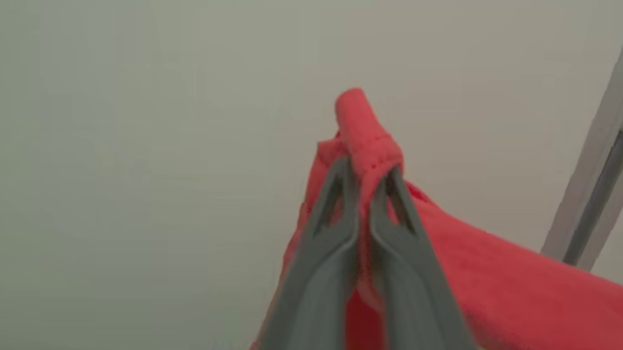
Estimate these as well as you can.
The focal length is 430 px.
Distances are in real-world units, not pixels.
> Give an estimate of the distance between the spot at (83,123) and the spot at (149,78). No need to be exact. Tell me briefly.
About 0.08 metres.
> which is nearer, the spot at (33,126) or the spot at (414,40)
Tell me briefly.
The spot at (414,40), by the look of it.
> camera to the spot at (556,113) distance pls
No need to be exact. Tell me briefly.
Somewhere near 0.34 metres.
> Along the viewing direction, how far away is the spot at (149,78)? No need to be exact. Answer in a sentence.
I'd say 0.36 metres.
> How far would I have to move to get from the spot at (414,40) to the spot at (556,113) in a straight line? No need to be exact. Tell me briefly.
roughly 0.14 metres
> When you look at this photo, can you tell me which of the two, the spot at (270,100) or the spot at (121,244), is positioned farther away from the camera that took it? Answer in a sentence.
The spot at (121,244) is more distant.
